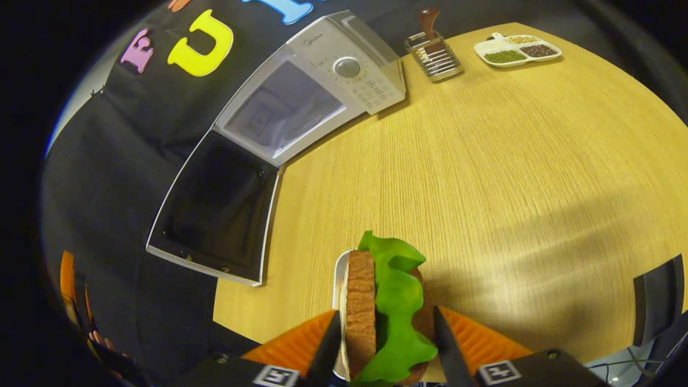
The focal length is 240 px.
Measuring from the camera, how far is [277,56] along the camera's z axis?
324 millimetres

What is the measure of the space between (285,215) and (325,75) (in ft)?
1.026

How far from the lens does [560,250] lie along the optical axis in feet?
0.402

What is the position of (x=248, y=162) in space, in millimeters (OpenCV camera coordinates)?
(-228, -87, 516)

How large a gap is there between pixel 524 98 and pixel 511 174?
0.496 feet

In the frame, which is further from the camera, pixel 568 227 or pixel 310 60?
pixel 310 60

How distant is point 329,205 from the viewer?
1.219ft

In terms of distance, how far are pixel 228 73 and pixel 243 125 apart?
1.330ft

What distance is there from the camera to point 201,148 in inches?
16.64

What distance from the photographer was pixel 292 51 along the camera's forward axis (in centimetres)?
31.5

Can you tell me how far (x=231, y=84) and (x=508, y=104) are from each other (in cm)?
85.7

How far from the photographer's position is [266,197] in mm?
503

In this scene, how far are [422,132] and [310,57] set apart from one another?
0.232 metres

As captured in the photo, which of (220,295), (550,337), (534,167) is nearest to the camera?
(550,337)

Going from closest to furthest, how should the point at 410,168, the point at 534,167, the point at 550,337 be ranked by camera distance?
1. the point at 550,337
2. the point at 534,167
3. the point at 410,168

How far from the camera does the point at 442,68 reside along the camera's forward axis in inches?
13.24

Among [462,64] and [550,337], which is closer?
[550,337]

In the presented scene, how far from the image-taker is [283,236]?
42.3cm

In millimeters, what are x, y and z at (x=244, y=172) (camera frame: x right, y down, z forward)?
(-229, -58, 494)

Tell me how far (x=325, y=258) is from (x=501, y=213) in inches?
9.27

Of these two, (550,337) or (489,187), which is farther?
(489,187)

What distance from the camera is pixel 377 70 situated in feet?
1.087

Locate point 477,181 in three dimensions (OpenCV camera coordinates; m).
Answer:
(0.141, -0.017, 0.216)
